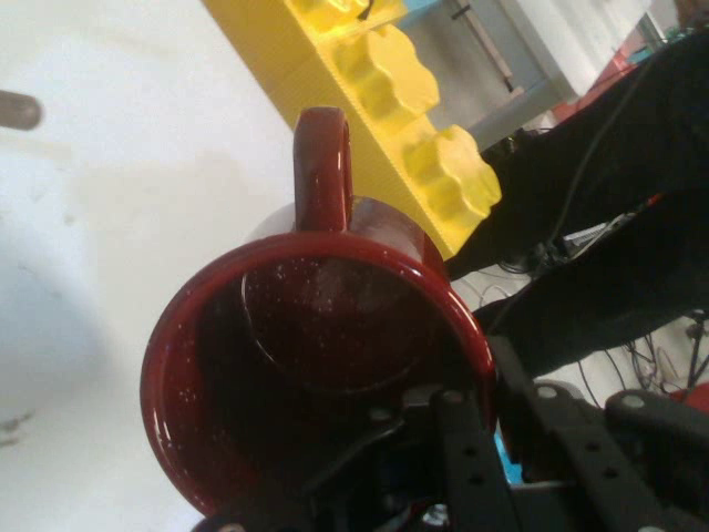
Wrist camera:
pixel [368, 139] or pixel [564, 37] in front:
Pixel [368, 139].
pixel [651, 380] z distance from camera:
237.2 cm.
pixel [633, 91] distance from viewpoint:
80.4 cm.
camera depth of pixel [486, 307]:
103.1 cm.
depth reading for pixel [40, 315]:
33.3 cm.
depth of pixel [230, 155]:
47.5 cm.
